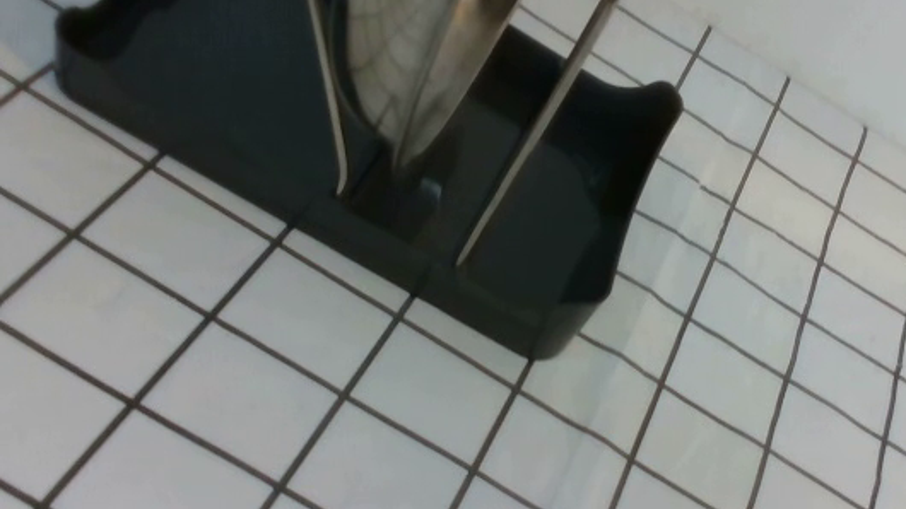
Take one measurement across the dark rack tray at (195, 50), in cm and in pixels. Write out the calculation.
Real size ≈ 21.7 cm
Opposite edges: (63, 12), (624, 231)
Size in the image = sqrt((624 - 63)^2 + (231 - 12)^2) = 602 px
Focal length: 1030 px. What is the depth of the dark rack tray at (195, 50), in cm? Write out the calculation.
Depth = focal length * real size / size in the image = 1030 * 21.7 / 602 = 37.1 cm
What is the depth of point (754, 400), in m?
0.413
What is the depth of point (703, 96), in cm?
50.5
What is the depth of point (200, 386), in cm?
31.9
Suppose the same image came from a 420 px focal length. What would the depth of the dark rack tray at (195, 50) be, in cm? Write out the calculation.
Depth = focal length * real size / size in the image = 420 * 21.7 / 602 = 15.1 cm
